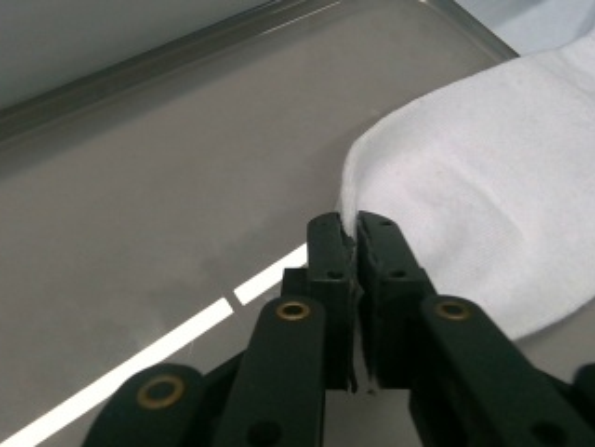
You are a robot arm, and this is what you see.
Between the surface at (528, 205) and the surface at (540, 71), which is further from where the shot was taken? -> surface at (540, 71)
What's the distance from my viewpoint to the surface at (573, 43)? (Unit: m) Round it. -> 0.18
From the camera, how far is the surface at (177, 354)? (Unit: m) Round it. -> 0.11
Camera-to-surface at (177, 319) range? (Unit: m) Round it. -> 0.11
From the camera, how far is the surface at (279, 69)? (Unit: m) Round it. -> 0.15
